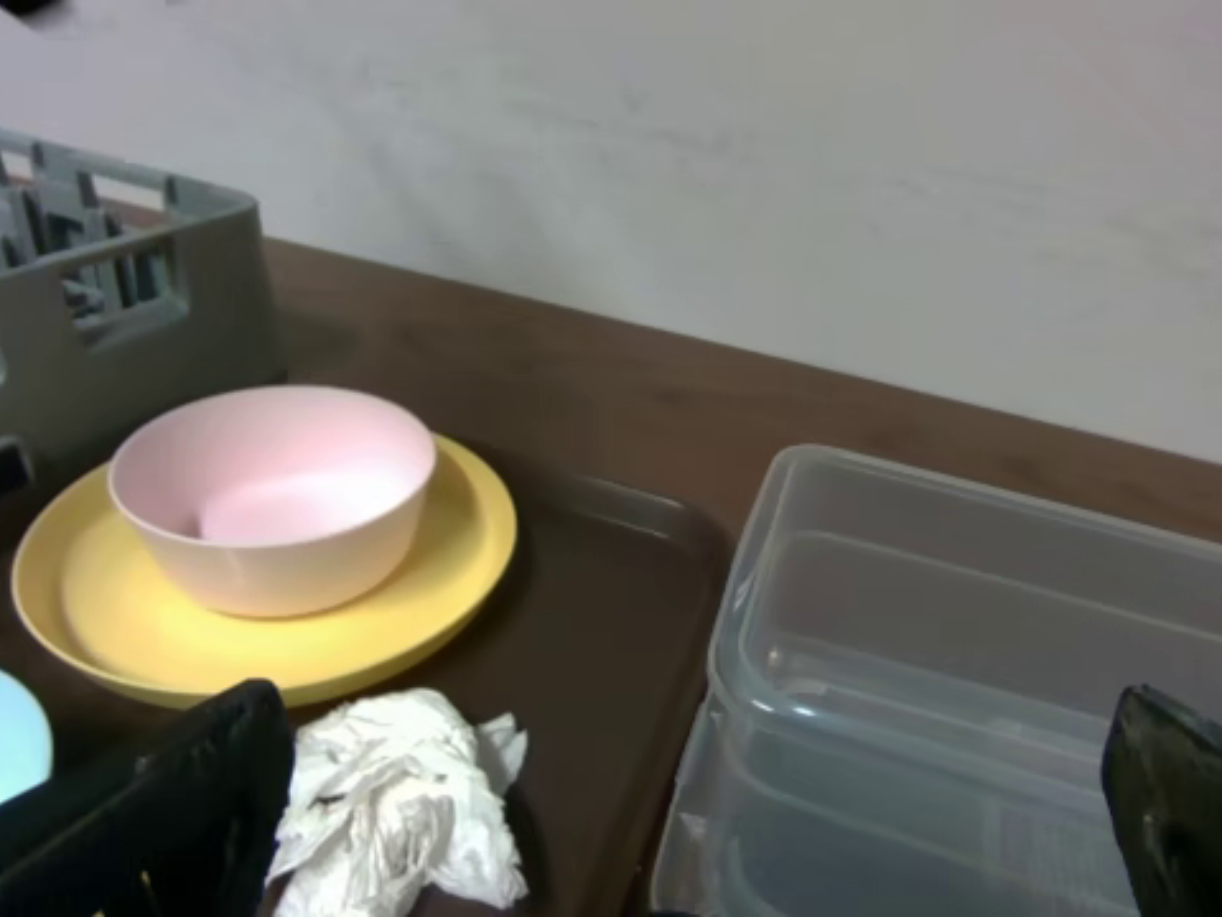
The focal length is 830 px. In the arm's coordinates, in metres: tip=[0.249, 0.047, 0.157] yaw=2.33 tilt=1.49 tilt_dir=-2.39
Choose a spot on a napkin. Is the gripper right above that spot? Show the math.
Napkin: at (393, 829)
Spot straight below the gripper: below the image
Gap right in the image ≈ -0.068 m
Gap up in the image ≈ 0.081 m
Image right, in the arm's axes = (cos(yaw), sin(yaw)) = (cos(2.33), sin(2.33)) = (-0.688, 0.725)
Image up, in the arm's axes = (-sin(yaw), cos(yaw)) = (-0.725, -0.688)
Move = gap right * image right + gap up * image up = -0.068 * (-0.688, 0.725) + 0.081 * (-0.725, -0.688) = (-0.012, -0.105) m
Goal = tip + move = (0.249, 0.047) + (-0.012, -0.105) = (0.237, -0.058) m
Length of the move = sqrt((-0.012)^2 + (-0.105)^2) = 0.106 m
Lined up (within 0.02 m)? 0.106 >= 0.02, so no
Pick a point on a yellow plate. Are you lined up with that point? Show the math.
Yellow plate: at (110, 615)
Spot straight below the gripper: below the image
Gap right in the image ≈ -0.201 m
Gap up in the image ≈ 0.169 m
Image right, in the arm's axes = (cos(yaw), sin(yaw)) = (cos(2.33), sin(2.33)) = (-0.688, 0.725)
Image up, in the arm's axes = (-sin(yaw), cos(yaw)) = (-0.725, -0.688)
Move = gap right * image right + gap up * image up = -0.201 * (-0.688, 0.725) + 0.169 * (-0.725, -0.688) = (0.016, -0.262) m
Goal = tip + move = (0.249, 0.047) + (0.016, -0.262) = (0.265, -0.215) m
Length of the move = sqrt(0.016^2 + (-0.262)^2) = 0.262 m
Lined up (within 0.02 m)? 0.262 >= 0.02, so no
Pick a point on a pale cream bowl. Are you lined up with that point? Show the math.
Pale cream bowl: at (268, 482)
Spot straight below the gripper: below the image
Gap right in the image ≈ -0.175 m
Gap up in the image ≈ 0.245 m
Image right, in the arm's axes = (cos(yaw), sin(yaw)) = (cos(2.33), sin(2.33)) = (-0.688, 0.725)
Image up, in the arm's axes = (-sin(yaw), cos(yaw)) = (-0.725, -0.688)
Move = gap right * image right + gap up * image up = -0.175 * (-0.688, 0.725) + 0.245 * (-0.725, -0.688) = (-0.057, -0.295) m
Goal = tip + move = (0.249, 0.047) + (-0.057, -0.295) = (0.192, -0.248) m
Length of the move = sqrt((-0.057)^2 + (-0.295)^2) = 0.300 m
Lined up (within 0.02 m)? 0.300 >= 0.02, so no
